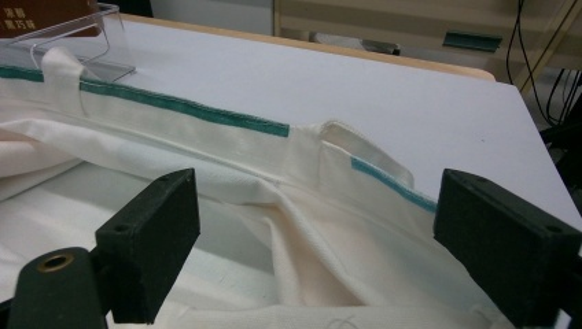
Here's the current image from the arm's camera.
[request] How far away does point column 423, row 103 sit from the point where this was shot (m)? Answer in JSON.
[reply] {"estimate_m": 0.340}
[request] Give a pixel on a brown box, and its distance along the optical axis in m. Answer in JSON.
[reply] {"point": [43, 18], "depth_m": 0.311}
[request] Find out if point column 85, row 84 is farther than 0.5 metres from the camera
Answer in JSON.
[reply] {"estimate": false}
